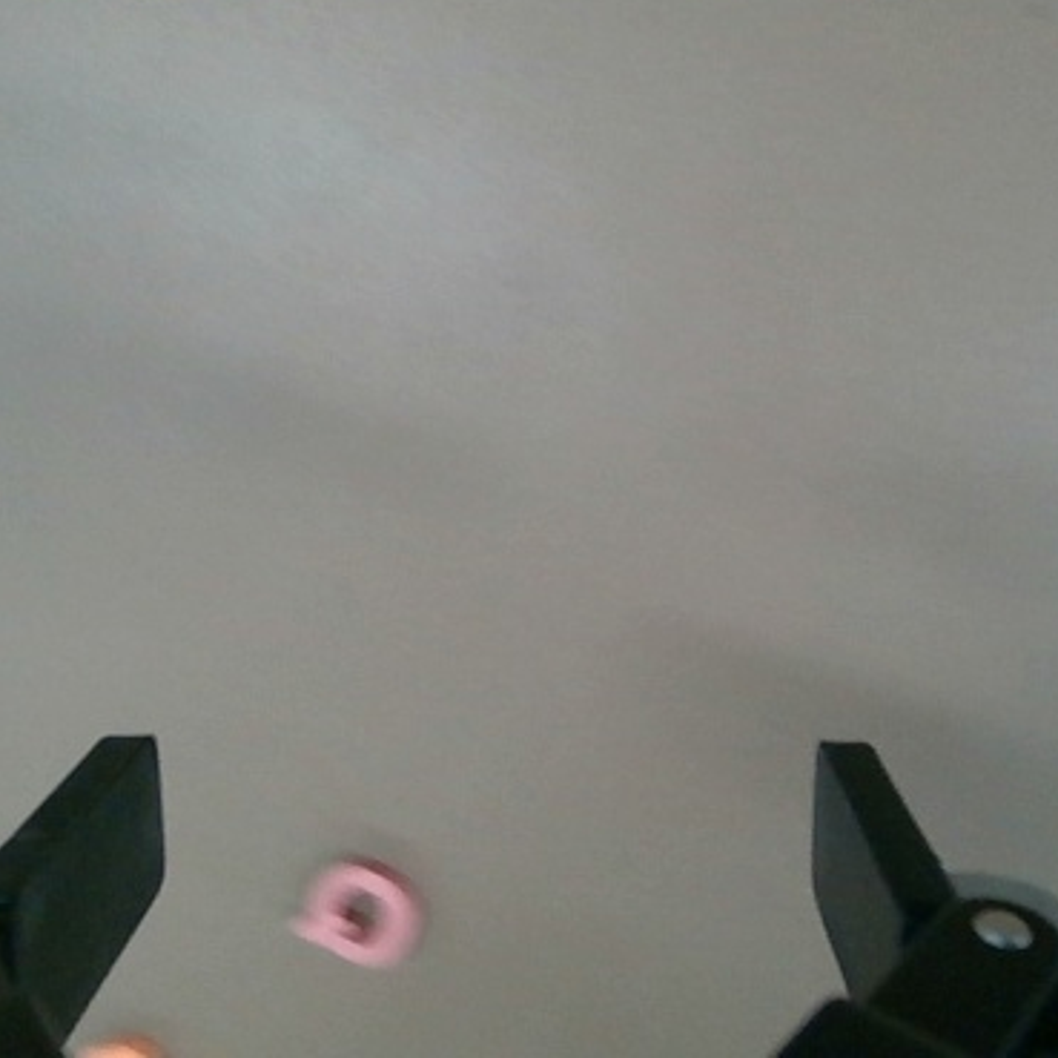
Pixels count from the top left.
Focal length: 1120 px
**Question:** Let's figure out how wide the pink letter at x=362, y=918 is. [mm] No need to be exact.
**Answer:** About 40 millimetres

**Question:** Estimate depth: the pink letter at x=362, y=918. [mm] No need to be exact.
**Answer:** About 371 millimetres

